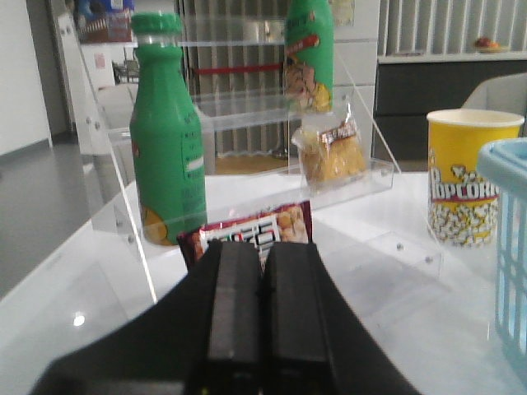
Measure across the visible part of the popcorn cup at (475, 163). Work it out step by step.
Real span ≈ 19.9 cm
Opposite edges: (475, 109), (475, 244)
Span in the image = 244 − 109 = 135 px
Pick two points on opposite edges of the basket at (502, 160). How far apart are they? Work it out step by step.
Real span ≈ 18.5 cm
Opposite edges: (502, 140), (502, 341)
Span in the image = 341 − 140 = 201 px
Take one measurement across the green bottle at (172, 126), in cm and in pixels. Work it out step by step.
Real span ≈ 6.3 cm
Opposite edges: (130, 131), (200, 124)
Span in the image = √((200 − 130)² + (131 − 124)²) = 70 px
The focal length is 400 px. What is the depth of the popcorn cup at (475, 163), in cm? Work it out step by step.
Distance = focal length × real span ÷ span in the image = 400 × 19.9 ÷ 135 = 59.0 cm
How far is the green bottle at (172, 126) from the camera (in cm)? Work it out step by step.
Distance = focal length × real span ÷ span in the image = 400 × 6.3 ÷ 70 = 36.0 cm
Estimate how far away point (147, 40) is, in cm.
34.3
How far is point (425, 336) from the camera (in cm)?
40.3
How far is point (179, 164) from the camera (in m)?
0.37
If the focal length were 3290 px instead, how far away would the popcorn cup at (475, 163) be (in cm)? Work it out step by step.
Distance = focal length × real span ÷ span in the image = 3290 × 19.9 ÷ 135 = 485.0 cm
